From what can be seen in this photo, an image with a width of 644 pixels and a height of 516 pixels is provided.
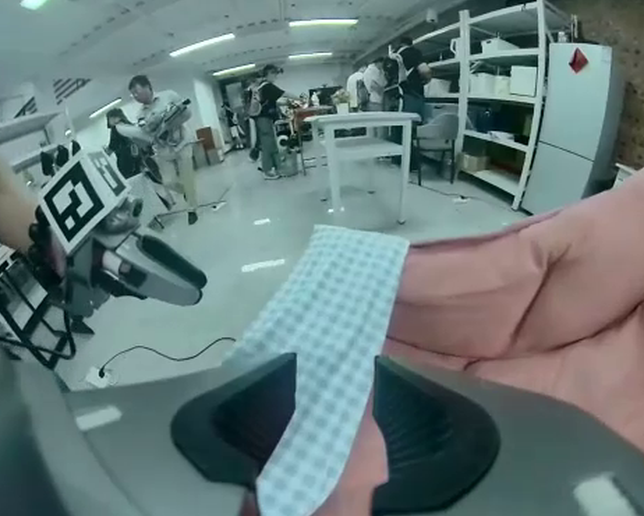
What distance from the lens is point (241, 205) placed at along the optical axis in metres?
2.283

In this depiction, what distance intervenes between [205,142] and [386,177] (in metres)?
4.393

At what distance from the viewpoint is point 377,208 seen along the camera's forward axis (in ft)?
5.951

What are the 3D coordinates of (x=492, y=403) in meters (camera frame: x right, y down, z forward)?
(0.052, 0.046, 0.046)

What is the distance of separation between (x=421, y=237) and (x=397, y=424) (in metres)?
1.505

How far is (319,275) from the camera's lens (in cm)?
35.3

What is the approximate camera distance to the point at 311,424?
21.0 cm

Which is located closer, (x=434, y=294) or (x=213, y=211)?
(x=434, y=294)

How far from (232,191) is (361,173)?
178.5 cm

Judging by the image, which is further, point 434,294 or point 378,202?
point 378,202

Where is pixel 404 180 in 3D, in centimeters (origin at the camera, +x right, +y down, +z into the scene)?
(58.0, -54.6, 135.5)

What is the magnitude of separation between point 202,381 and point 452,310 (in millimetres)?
364

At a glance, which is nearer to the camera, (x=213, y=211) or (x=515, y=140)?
(x=515, y=140)

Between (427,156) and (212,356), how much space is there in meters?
3.262

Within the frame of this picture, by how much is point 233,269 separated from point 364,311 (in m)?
1.285

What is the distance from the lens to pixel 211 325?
1.048 meters

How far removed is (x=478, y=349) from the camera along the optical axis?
303 mm

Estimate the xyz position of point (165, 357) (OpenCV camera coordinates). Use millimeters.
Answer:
(-818, 517, 907)

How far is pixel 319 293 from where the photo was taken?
32.5 centimetres

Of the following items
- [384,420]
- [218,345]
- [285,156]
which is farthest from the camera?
[285,156]

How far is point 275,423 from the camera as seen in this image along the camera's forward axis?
9.5 cm

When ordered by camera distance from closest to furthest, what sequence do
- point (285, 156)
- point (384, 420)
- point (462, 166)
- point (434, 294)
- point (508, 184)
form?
point (384, 420) → point (434, 294) → point (508, 184) → point (462, 166) → point (285, 156)

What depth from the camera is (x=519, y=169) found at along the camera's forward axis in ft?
5.400
